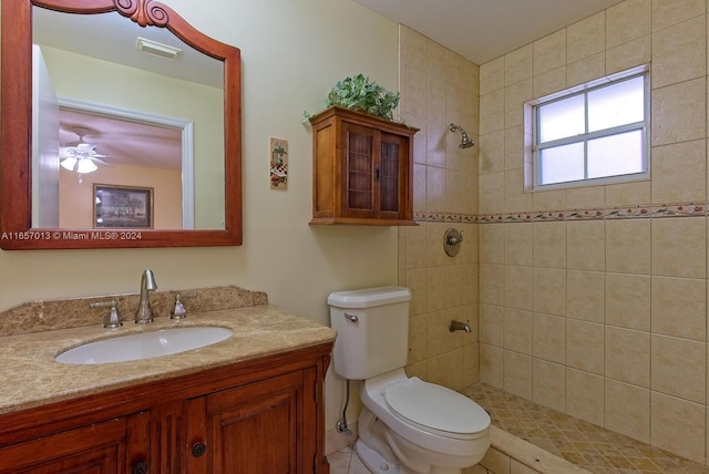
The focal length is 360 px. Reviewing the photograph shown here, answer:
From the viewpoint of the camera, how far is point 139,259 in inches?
48.9

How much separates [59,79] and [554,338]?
2.55 meters

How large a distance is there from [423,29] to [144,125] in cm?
160

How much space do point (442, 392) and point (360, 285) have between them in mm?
626

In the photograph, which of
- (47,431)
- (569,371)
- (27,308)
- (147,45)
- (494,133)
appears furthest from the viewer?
(494,133)

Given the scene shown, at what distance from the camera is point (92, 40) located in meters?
1.17

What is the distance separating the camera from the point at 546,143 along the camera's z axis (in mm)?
2223

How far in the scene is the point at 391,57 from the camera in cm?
197

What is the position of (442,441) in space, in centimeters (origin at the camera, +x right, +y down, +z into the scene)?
(31, 73, 127)

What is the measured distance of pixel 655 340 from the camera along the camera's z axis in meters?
1.71

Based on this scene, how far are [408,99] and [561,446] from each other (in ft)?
6.39

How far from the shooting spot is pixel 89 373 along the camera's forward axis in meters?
0.76

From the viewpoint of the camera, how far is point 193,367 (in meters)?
0.82

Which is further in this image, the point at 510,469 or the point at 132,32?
the point at 510,469

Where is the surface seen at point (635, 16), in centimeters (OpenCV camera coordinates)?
(140, -110, 177)

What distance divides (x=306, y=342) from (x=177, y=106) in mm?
1011

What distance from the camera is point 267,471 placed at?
0.98 meters

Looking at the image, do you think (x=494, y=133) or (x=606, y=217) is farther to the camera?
(x=494, y=133)

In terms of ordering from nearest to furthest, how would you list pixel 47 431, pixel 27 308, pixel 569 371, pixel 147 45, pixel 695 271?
1. pixel 47 431
2. pixel 27 308
3. pixel 147 45
4. pixel 695 271
5. pixel 569 371

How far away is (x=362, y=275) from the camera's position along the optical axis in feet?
6.05

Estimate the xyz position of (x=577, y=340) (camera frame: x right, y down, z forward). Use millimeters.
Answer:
(1237, 574, 1969)

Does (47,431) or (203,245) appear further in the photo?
(203,245)

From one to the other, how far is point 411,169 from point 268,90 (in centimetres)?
75
